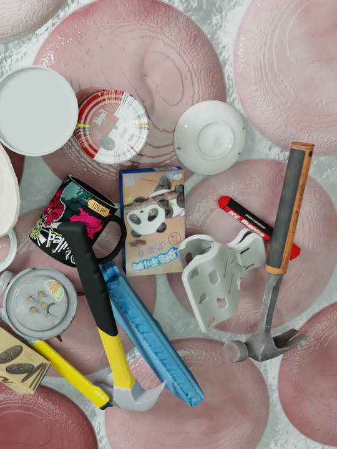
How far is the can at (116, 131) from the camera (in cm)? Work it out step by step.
Edges: (111, 89), (111, 164)
Real span: about 9.6 cm
Span in the image = 164 - 89 = 75 px
Focal length: about 570 px
Depth = focal length * real span / span in the image = 570 * 9.6 / 75 = 73.0 cm
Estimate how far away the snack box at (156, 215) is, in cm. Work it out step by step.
Edges: (151, 168), (154, 274)
Real span: about 15.1 cm
Span in the image = sqrt((154 - 151)^2 + (274 - 168)^2) = 106 px
Depth = focal length * real span / span in the image = 570 * 15.1 / 106 = 81.2 cm
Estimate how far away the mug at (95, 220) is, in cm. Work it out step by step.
Edges: (48, 202), (120, 250)
Real span: about 11.8 cm
Span in the image = sqrt((120 - 48)^2 + (250 - 202)^2) = 87 px
Depth = focal length * real span / span in the image = 570 * 11.8 / 87 = 77.3 cm
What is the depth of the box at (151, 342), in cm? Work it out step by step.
Edges: (100, 266), (197, 404)
Real span: about 24.4 cm
Span in the image = sqrt((197 - 100)^2 + (404 - 266)^2) = 169 px
Depth = focal length * real span / span in the image = 570 * 24.4 / 169 = 82.3 cm
